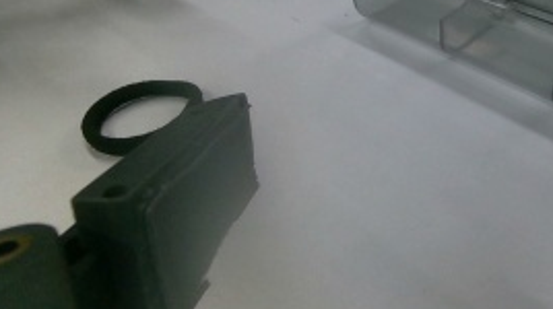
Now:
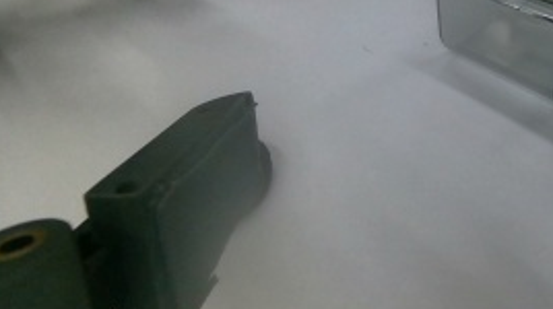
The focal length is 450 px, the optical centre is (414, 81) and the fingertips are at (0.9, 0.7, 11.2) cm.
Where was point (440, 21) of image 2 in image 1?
out of view
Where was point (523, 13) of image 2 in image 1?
out of view
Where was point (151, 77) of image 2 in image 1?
[122, 60]
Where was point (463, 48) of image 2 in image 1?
[377, 16]
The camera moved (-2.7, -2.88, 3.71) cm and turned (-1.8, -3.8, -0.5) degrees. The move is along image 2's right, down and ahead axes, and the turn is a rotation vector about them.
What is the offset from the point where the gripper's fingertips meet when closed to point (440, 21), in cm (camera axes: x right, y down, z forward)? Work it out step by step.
In image 1: out of view, so can't triangulate
Depth ≈ 19.9 cm
Right of the camera = (x − centre x) × depth ÷ focal length = (440 − 414) × 19.9 ÷ 450 = 1.1 cm
Down from the camera = (y − centre y) × depth ÷ focal length = (21 − 81) × 19.9 ÷ 450 = -2.7 cm
Offset = (right, down, depth) − fingertips = (1.1, -2.7, 19.9) − (0.9, 0.7, 11.2) = (0.2, -3.4, 8.7) cm
Between the fingers? no
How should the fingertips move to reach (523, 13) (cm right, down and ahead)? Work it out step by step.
In image 1: out of view, so can't triangulate
Depth ≈ 16.2 cm
Right of the camera = (x − centre x) × depth ÷ focal length = (523 − 414) × 16.2 ÷ 450 = 3.9 cm
Down from the camera = (y − centre y) × depth ÷ focal length = (13 − 81) × 16.2 ÷ 450 = -2.4 cm
Offset = (right, down, depth) − fingertips = (3.9, -2.4, 16.2) − (0.9, 0.7, 11.2) = (3.0, -3.1, 5.0) cm
Between the fingers? no
